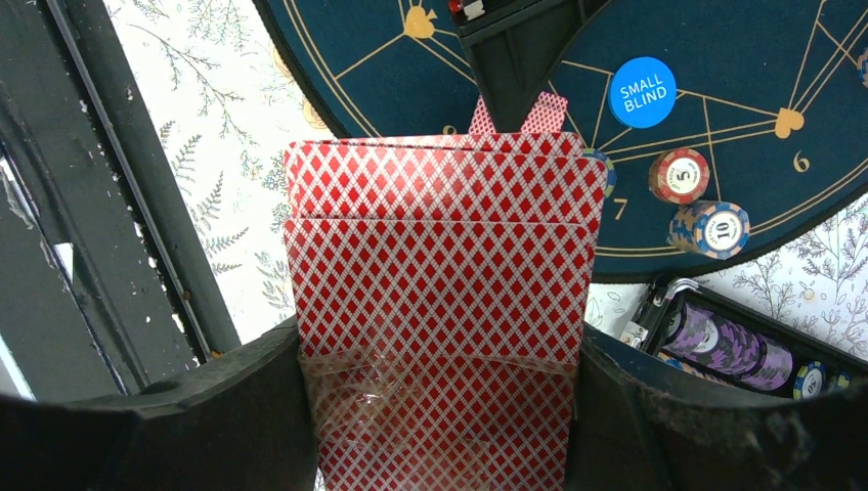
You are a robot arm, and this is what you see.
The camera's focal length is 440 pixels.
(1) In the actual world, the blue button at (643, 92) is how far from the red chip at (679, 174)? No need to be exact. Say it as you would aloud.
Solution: Sixty-five millimetres.
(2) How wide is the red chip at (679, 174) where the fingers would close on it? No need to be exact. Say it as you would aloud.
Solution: Forty-three millimetres.
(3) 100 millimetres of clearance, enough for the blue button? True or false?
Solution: True.
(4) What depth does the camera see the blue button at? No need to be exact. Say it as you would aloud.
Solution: Three hundred twenty-one millimetres.
